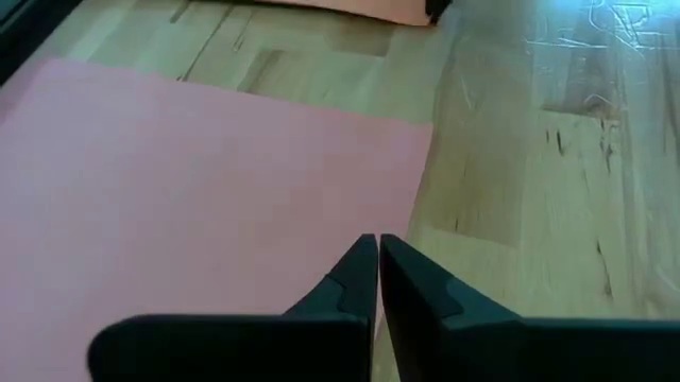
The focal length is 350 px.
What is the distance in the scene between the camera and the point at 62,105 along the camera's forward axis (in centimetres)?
23.5

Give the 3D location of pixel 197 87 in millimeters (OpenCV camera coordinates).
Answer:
(-98, -72, 229)

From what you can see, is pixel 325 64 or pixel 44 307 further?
pixel 325 64

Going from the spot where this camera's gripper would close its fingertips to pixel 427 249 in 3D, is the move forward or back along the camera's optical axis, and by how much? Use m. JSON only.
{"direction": "forward", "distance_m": 0.052}

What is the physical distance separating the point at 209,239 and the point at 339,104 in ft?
0.35

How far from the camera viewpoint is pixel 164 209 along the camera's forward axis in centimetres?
18.7

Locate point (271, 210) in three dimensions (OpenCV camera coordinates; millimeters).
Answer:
(-37, 8, 180)

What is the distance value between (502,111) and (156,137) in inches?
8.13

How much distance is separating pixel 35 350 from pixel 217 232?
9.7 cm

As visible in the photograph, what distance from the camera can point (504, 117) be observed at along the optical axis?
0.627ft

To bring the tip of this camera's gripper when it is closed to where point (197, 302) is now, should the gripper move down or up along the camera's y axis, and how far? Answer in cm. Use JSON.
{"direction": "down", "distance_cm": 3.2}

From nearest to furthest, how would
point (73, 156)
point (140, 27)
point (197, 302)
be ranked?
point (197, 302) → point (73, 156) → point (140, 27)

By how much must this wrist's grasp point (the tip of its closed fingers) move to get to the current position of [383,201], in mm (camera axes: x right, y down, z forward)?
(10, -16, 66)

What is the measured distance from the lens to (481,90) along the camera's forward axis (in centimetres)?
20.2

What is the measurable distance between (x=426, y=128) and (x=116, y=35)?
251 millimetres

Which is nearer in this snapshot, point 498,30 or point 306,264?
point 306,264

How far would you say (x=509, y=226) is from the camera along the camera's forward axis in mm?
162

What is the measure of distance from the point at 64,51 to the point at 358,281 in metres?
0.32

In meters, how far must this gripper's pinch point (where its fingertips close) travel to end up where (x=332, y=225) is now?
0.07

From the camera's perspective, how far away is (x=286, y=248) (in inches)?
6.66

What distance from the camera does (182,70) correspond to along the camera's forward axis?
23.8cm

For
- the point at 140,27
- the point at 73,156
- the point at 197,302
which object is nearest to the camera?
the point at 197,302

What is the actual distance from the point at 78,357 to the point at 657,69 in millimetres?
337

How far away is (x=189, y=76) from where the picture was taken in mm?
234

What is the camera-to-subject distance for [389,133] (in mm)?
195

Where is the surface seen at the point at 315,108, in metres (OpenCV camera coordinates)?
(-0.017, -0.052, 0.209)
